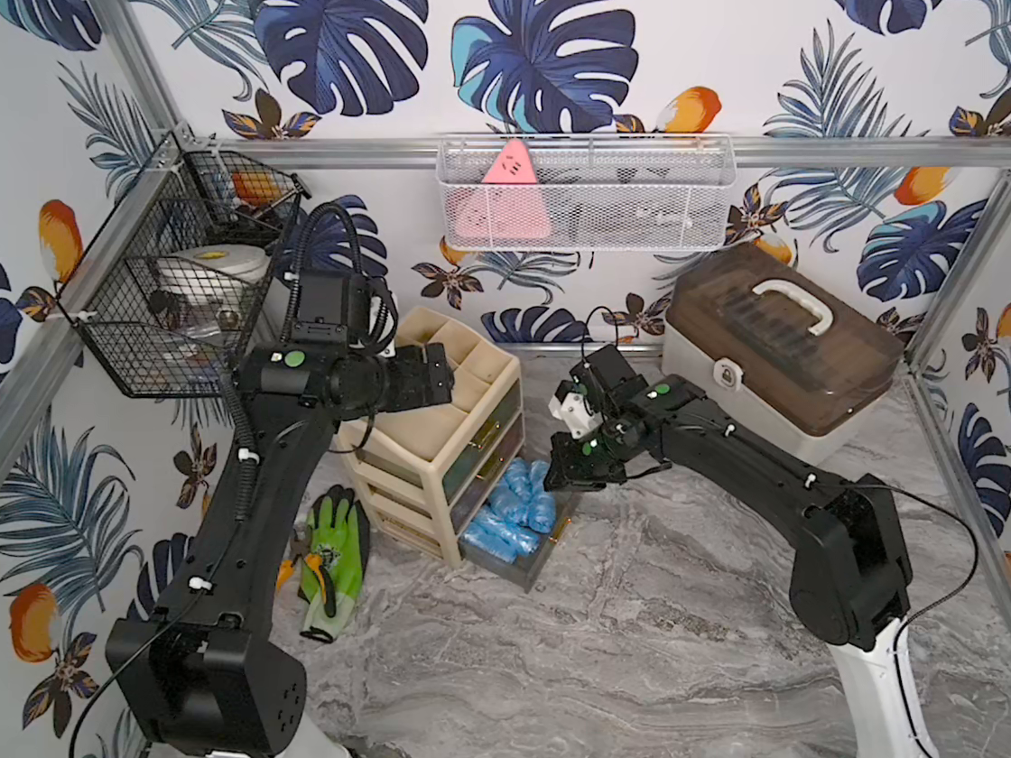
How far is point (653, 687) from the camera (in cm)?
86.6
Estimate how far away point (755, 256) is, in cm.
110.3
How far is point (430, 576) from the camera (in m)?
0.96
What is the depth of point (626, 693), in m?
0.86
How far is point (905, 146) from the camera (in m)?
0.97
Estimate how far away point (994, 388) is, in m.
1.06
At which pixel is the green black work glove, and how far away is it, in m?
(338, 522), 0.990 m
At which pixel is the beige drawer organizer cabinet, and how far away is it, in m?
(418, 468), 0.780 m
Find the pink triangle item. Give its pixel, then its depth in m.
(508, 204), 0.958 m
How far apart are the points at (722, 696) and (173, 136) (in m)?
1.04
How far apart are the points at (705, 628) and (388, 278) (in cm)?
77.0
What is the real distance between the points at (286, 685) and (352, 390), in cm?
23.9
